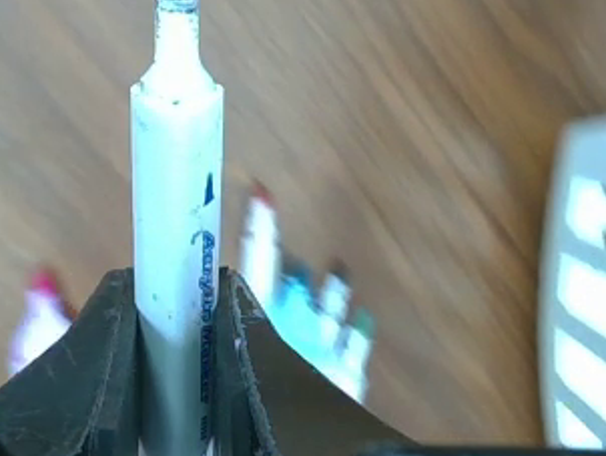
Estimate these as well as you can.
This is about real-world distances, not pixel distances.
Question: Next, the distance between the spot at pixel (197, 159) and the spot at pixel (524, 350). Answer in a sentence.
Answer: It comes to 18.7 centimetres.

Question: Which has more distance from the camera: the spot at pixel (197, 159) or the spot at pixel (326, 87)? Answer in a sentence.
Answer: That's the spot at pixel (326, 87).

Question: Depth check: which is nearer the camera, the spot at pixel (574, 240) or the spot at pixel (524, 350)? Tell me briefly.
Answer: the spot at pixel (574, 240)

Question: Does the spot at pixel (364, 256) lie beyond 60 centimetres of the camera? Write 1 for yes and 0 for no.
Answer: 0

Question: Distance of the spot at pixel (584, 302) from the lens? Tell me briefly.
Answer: 23.3 centimetres from the camera.

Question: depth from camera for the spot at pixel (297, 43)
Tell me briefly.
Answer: Estimated at 23.5 centimetres.

